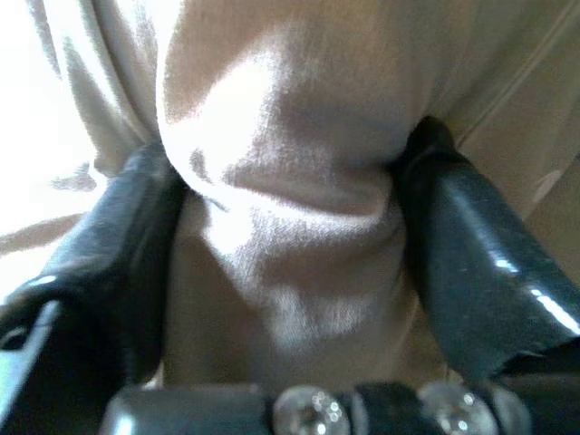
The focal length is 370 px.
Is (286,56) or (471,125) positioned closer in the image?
(286,56)

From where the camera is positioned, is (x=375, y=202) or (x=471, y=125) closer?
(x=375, y=202)

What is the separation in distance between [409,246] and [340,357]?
25 mm

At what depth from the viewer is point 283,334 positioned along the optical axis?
64 millimetres

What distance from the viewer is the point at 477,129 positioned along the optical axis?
90 mm

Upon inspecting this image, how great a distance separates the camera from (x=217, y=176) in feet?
0.21

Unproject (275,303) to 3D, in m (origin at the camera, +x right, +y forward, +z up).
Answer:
(-0.003, 0.063, -0.015)

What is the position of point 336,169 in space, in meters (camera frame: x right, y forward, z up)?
(0.008, 0.063, 0.008)

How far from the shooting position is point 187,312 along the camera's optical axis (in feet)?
0.20

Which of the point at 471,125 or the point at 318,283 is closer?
the point at 318,283

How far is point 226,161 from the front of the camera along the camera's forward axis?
0.06m

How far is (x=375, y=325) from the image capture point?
69 mm

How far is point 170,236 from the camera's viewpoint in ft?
0.22

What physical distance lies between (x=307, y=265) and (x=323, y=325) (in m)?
0.01

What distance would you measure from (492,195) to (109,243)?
0.209 feet

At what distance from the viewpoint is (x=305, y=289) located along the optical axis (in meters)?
0.07

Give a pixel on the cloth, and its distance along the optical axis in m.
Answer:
[291,108], 0.056 m
